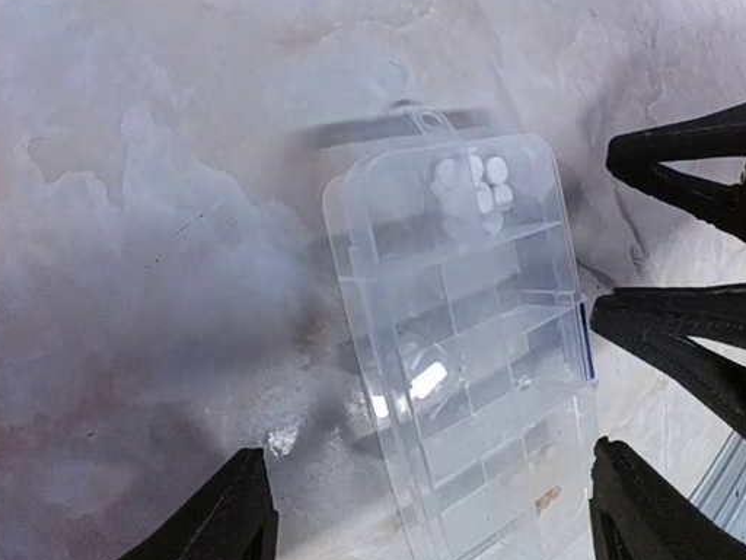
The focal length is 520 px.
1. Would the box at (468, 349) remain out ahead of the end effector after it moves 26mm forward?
yes
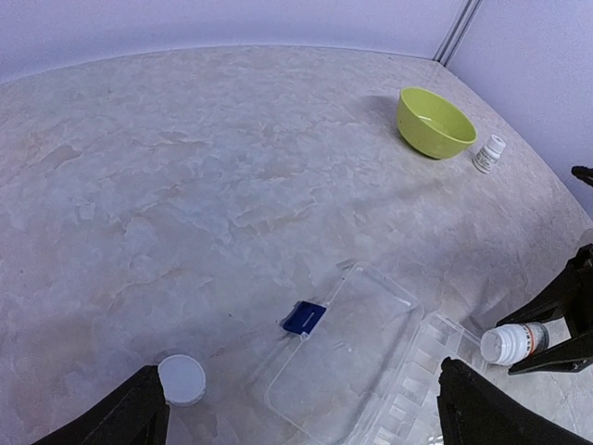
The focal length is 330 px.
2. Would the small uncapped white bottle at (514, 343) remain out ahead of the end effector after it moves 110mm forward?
no
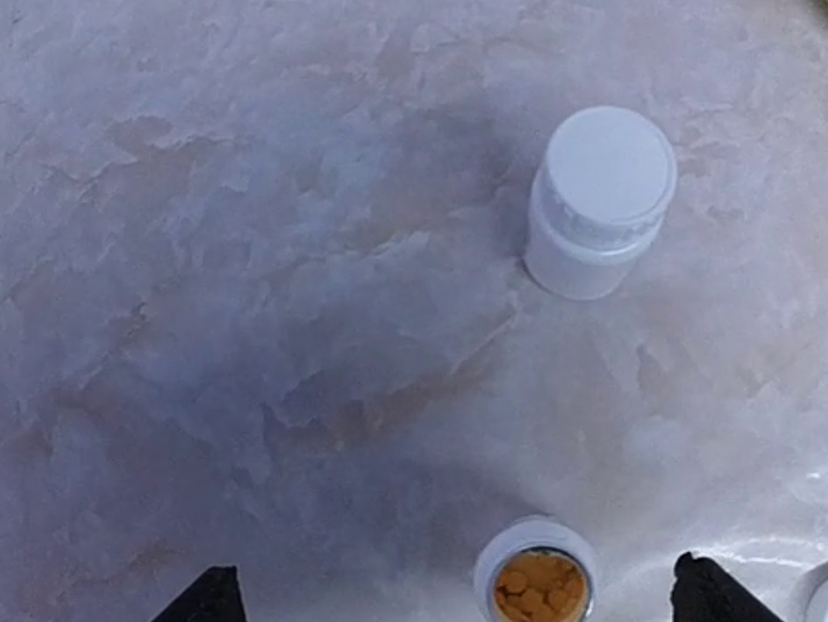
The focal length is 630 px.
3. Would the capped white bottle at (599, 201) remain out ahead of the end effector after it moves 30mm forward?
yes
